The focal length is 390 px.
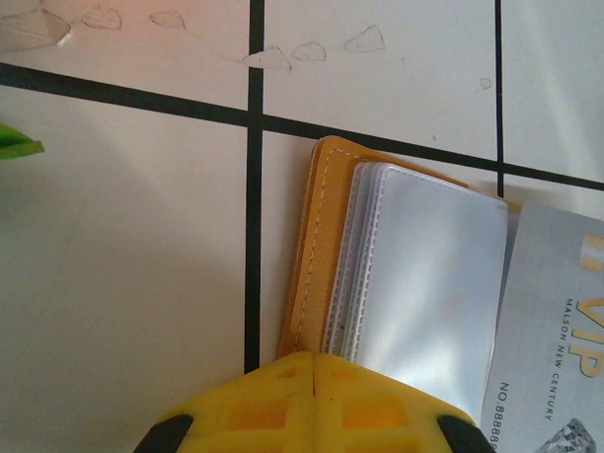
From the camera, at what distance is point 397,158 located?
0.385 ft

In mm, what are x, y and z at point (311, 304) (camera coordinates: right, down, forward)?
(2, 19, 94)

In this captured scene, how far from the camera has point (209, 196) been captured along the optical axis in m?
0.09

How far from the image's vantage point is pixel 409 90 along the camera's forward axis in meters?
0.12

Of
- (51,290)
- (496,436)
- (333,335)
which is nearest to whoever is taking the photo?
(51,290)

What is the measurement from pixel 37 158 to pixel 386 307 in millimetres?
80

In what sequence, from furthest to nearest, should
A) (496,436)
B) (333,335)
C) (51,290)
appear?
(496,436), (333,335), (51,290)

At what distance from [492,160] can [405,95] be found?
47 mm

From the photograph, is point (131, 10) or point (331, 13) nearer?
point (131, 10)

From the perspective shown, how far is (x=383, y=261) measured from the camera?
0.310ft

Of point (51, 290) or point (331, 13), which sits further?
point (331, 13)

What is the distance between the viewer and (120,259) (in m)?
0.08

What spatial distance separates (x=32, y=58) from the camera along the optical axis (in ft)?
0.23

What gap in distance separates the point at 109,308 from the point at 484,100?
5.43 inches

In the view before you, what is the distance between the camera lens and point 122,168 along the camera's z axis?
0.257 feet

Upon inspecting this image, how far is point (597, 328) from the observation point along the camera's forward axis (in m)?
0.13

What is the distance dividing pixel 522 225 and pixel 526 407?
5.8 centimetres

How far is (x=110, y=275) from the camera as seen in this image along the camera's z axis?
0.251ft

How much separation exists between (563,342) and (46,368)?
0.472 ft

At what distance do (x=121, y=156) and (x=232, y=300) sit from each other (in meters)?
0.04

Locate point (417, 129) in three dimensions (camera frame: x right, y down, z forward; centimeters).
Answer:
(3.7, -3.0, 12.3)

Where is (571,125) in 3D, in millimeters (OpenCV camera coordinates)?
(122, -46, 175)
